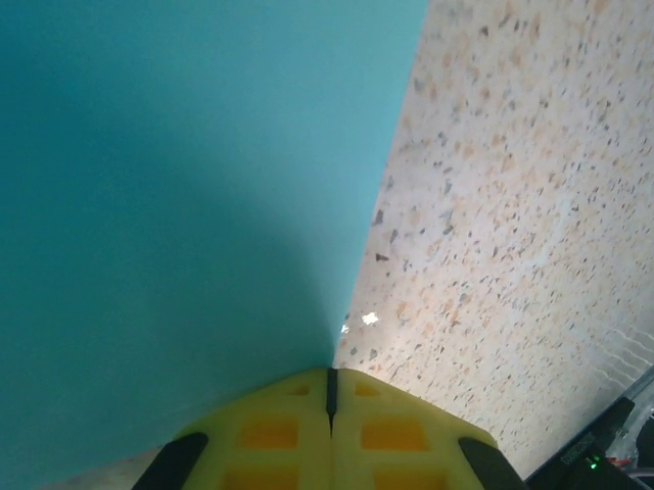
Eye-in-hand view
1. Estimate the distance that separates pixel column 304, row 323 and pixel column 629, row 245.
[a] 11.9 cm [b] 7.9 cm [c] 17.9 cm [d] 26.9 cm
c
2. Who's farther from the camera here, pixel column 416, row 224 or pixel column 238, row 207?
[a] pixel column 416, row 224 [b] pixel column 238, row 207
a
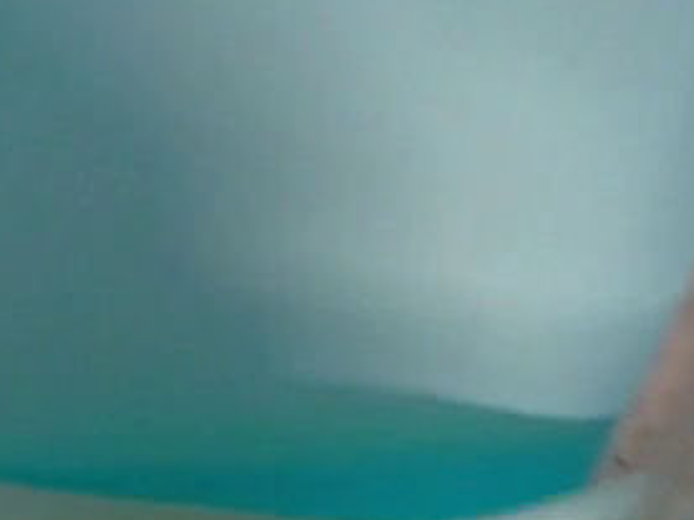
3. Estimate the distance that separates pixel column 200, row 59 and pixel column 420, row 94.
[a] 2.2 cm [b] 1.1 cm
a
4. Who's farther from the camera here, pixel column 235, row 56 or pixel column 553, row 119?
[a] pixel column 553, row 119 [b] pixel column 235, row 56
a
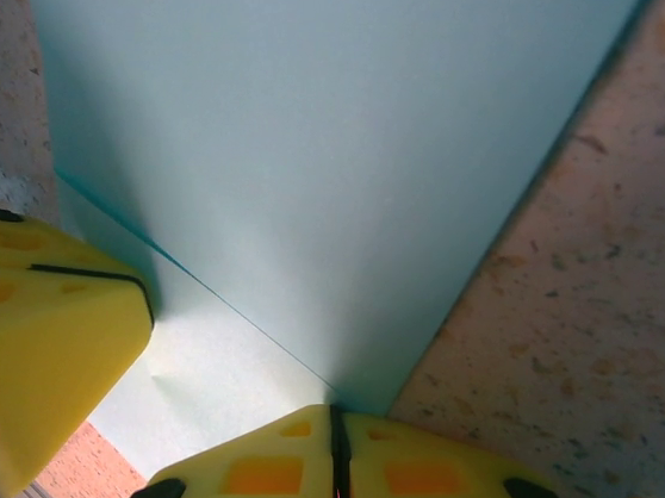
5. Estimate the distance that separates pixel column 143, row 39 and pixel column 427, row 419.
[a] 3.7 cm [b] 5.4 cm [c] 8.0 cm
c
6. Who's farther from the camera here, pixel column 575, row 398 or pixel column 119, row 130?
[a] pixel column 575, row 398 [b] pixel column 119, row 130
b
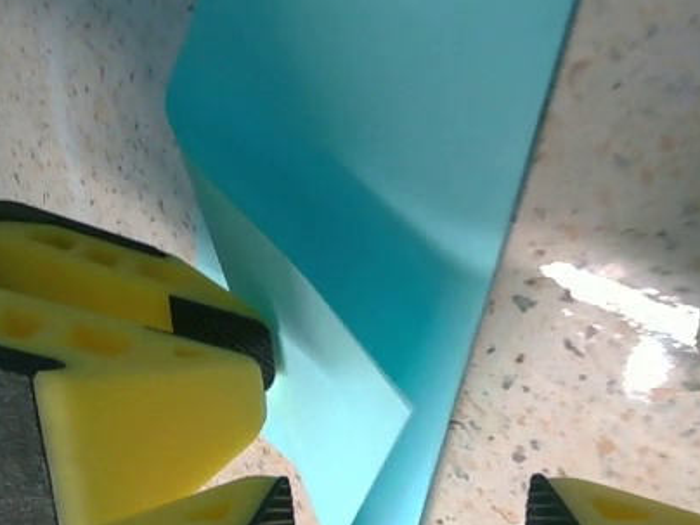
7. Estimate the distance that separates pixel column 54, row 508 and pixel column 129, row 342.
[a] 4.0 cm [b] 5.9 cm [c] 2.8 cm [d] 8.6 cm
c
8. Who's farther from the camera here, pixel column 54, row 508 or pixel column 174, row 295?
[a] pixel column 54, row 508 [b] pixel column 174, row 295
b
